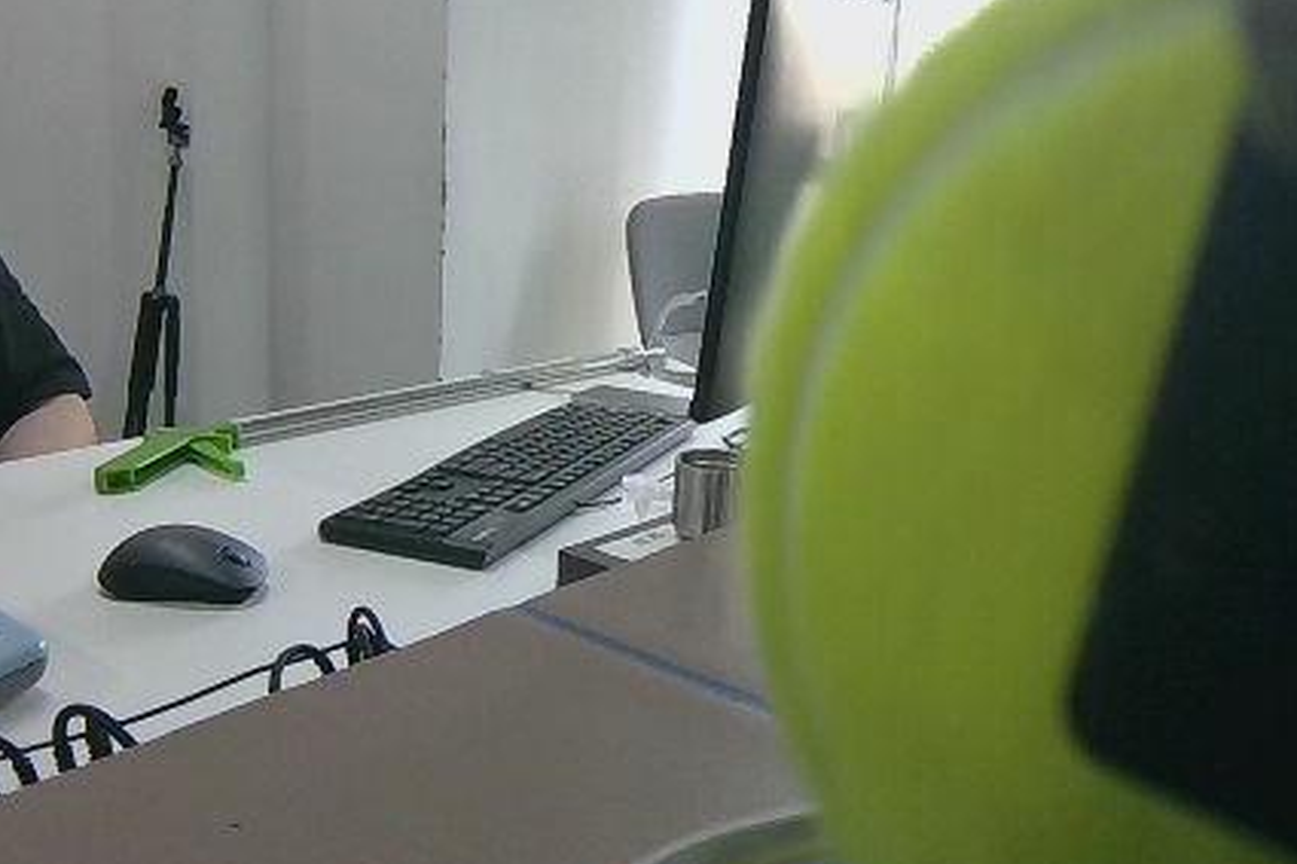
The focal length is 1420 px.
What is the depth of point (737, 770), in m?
0.59
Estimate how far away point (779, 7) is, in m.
0.96
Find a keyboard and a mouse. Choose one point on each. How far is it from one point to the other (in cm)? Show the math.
Keyboard: at (495, 496), depth ~ 116.4 cm
Mouse: at (169, 560), depth ~ 95.5 cm
Gap across the image ~ 17.5 cm
Depth gap = 116.4 - 95.5 = 20.9 cm
Total distance = sqrt(gap across the image**2 + depth gap**2) = sqrt(17.5**2 + 20.9**2) = 27.3 cm
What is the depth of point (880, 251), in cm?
12.6
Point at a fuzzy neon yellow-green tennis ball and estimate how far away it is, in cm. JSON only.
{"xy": [962, 337], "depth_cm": 11.3}
